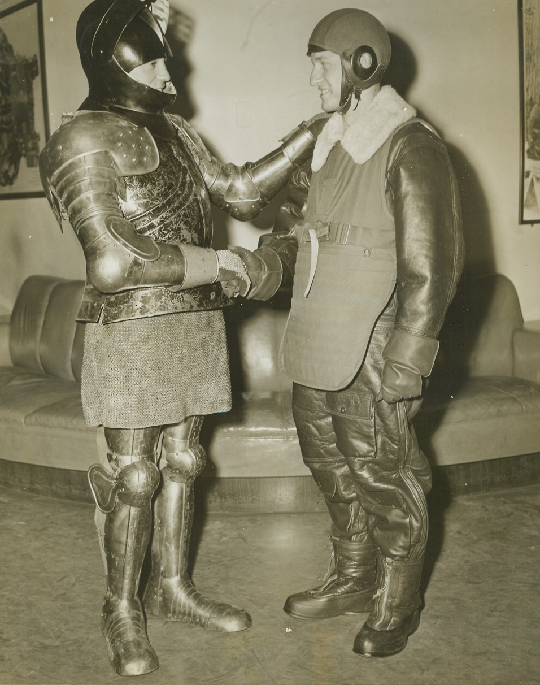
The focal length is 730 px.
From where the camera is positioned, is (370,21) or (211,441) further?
(211,441)

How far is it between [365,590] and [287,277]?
3.49ft

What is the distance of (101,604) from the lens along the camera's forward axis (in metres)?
2.51

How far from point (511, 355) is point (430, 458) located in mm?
954

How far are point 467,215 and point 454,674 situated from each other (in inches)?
106

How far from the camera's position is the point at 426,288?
1.91 meters

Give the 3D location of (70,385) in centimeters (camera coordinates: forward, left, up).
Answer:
(385, 105, -22)

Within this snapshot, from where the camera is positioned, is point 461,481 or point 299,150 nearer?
point 299,150

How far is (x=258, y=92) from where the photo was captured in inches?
153

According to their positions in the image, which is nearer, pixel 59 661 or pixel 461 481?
pixel 59 661

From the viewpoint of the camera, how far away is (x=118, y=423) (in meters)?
2.07

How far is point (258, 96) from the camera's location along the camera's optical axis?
3891 mm

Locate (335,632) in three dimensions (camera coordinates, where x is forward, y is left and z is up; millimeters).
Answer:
(2305, -205, -909)

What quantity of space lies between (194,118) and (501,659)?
9.80ft

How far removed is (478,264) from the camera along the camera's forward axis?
416 centimetres

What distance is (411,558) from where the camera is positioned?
214 cm

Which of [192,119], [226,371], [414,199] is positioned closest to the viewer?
[414,199]

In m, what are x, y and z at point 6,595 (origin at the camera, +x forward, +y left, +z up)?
(2.59, 0.93, -0.89)

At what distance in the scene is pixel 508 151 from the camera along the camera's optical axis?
4.13 meters

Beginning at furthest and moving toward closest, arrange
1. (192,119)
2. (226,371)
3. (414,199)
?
(192,119) → (226,371) → (414,199)

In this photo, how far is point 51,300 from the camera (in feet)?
13.9

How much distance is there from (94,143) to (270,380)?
6.80ft

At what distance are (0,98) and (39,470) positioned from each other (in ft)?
7.90
